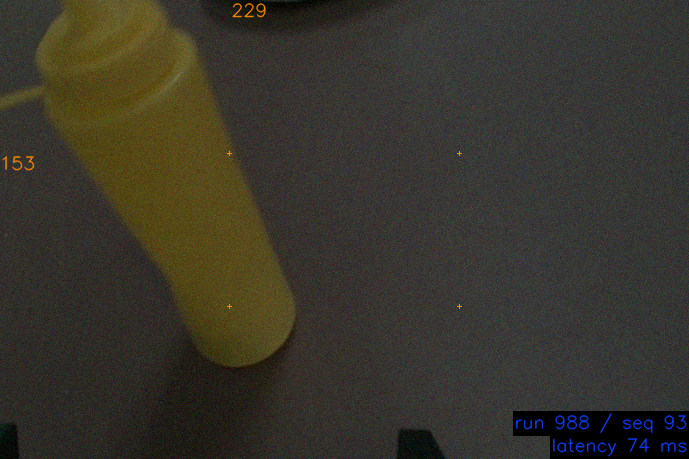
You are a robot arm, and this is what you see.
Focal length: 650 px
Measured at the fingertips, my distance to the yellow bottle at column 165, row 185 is 71 mm.
